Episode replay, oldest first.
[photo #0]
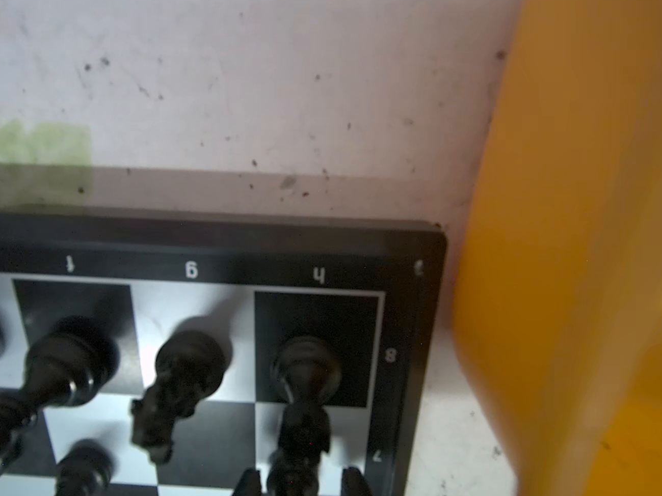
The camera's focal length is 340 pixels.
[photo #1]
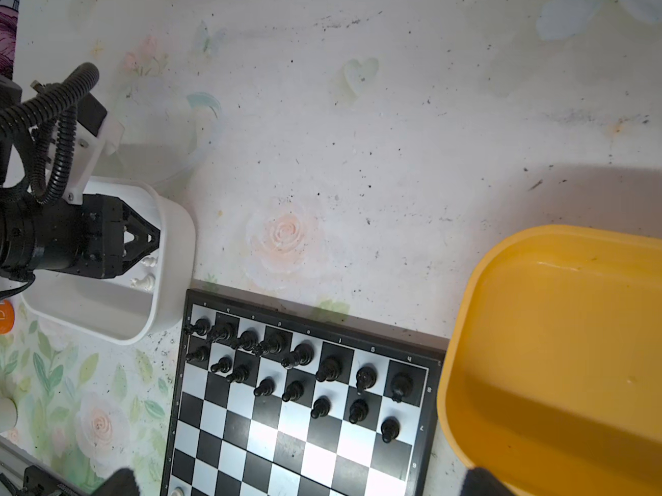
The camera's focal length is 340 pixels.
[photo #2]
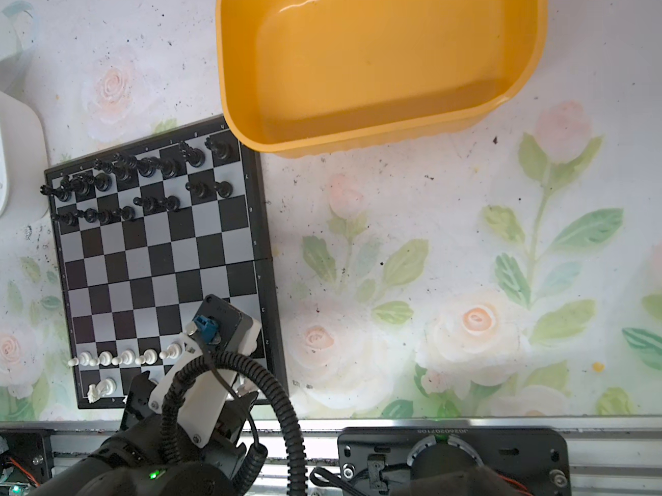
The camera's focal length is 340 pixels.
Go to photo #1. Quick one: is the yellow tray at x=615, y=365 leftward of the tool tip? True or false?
False
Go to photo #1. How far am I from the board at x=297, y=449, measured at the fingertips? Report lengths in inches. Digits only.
10.3
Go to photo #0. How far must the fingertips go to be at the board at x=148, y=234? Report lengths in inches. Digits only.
2.9
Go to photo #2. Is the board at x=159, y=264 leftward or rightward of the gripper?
left
